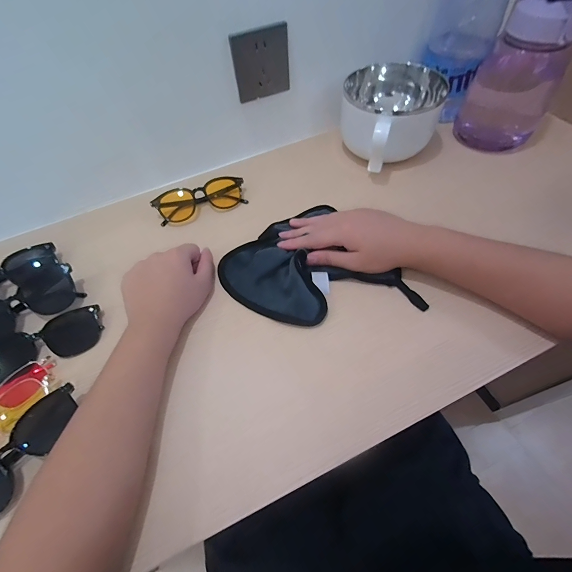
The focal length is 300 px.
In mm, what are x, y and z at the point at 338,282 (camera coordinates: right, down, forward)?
(67, -4, 389)

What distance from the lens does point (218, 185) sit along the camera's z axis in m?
0.477

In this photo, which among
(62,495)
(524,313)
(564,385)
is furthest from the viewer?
(564,385)

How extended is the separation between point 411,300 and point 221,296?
0.239 m

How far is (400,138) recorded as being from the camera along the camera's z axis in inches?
18.08

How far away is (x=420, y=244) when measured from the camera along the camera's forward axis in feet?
1.179

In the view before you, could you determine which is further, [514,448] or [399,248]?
[514,448]

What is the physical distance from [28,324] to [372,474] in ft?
1.737

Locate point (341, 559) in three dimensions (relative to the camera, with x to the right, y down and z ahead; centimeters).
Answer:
(7.6, 37.1, 39.6)

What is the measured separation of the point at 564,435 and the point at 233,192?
1172 millimetres

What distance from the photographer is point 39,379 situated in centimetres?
32.3

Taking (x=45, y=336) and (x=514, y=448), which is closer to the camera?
(x=45, y=336)

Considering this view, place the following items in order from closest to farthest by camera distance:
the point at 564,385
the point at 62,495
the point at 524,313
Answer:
the point at 62,495 < the point at 524,313 < the point at 564,385

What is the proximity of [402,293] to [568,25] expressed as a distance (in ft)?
1.283

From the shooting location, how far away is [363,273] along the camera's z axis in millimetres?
389

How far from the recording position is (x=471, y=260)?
1.126ft

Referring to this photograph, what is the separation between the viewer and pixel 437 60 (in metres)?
0.515

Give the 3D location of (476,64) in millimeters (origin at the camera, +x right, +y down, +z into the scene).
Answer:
(304, -354, 500)

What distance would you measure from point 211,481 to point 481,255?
1.207 ft

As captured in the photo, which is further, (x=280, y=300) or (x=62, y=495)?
(x=280, y=300)

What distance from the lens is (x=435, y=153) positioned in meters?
0.529

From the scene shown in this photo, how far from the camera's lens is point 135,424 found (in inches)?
10.95

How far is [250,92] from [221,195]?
0.524 ft
